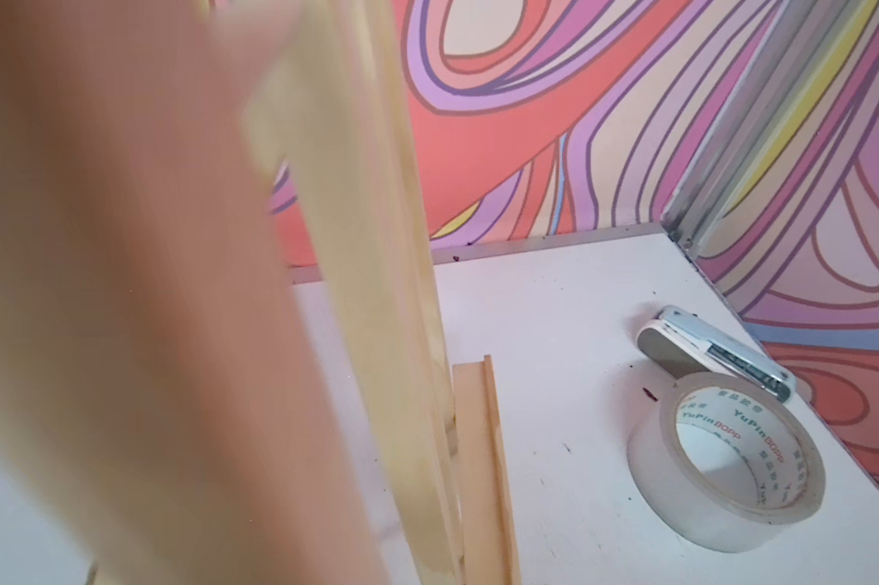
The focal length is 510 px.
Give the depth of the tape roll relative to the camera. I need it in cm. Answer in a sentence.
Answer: In camera coordinates, the tape roll has a depth of 36.0cm.
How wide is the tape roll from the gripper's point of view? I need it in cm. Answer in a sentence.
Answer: From the image, the width of the tape roll is estimated at 10.9cm.
